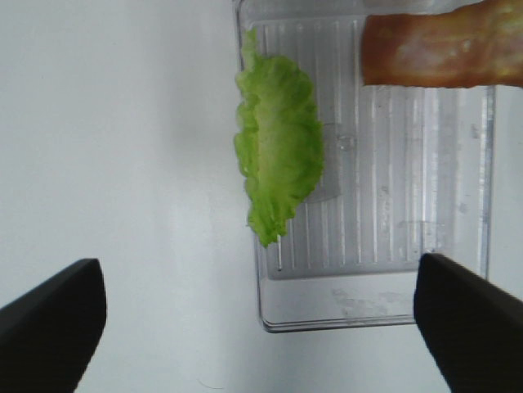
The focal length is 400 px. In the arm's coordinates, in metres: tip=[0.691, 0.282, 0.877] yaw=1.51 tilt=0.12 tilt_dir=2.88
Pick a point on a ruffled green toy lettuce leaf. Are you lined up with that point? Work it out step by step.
Ruffled green toy lettuce leaf: pixel (279, 143)
Going straight down, the gripper lands at: (251, 184)
Offset right in the picture: about 0.017 m
Offset up in the picture: about 0.021 m
Picture right, in the arm's axes = (cos(yaw), sin(yaw)) = (cos(1.51), sin(1.51)) = (0.061, 0.998)
Picture up, in the arm's axes = (-sin(yaw), cos(yaw)) = (-0.998, 0.061)
Move = offset right * picture right + offset up * picture up = 0.017 * (0.061, 0.998) + 0.021 * (-0.998, 0.061) = (-0.020, 0.018) m
Target = tip + move = (0.691, 0.282) + (-0.020, 0.018) = (0.671, 0.300) m
Length of the move = sqrt((-0.020)^2 + 0.018^2) = 0.027 m
Lined up (within 0.02 m)? 0.027 >= 0.02, so no
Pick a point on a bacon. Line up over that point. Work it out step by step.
Bacon: pixel (467, 47)
Going straight down, the gripper lands at: (251, 184)
Offset right in the picture: about 0.117 m
Offset up in the picture: about 0.078 m
Picture right, in the arm's axes = (cos(yaw), sin(yaw)) = (cos(1.51), sin(1.51)) = (0.061, 0.998)
Picture up, in the arm's axes = (-sin(yaw), cos(yaw)) = (-0.998, 0.061)
Move = offset right * picture right + offset up * picture up = 0.117 * (0.061, 0.998) + 0.078 * (-0.998, 0.061) = (-0.071, 0.122) m
Target = tip + move = (0.691, 0.282) + (-0.071, 0.122) = (0.620, 0.404) m
Length of the move = sqrt((-0.071)^2 + 0.122^2) = 0.141 m
Lined up already (within 0.02 m)? 0.141 >= 0.02, so no
